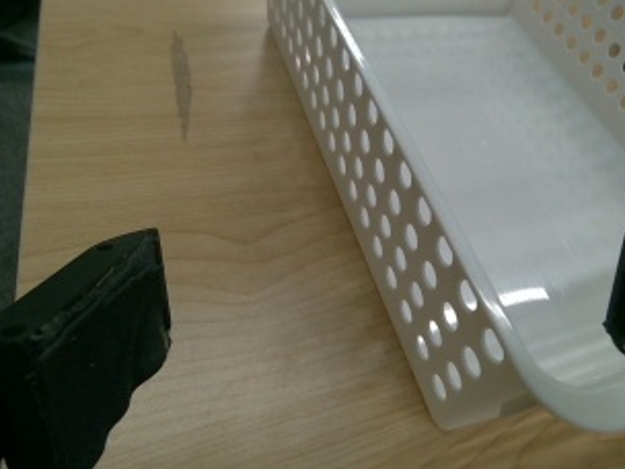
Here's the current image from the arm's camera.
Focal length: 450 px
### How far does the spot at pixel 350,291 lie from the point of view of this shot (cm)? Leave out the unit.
19.2

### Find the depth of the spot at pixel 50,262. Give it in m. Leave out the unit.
0.183

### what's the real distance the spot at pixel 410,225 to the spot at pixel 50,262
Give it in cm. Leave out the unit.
14.2

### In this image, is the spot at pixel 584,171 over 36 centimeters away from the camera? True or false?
false

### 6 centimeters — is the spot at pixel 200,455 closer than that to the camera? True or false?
false

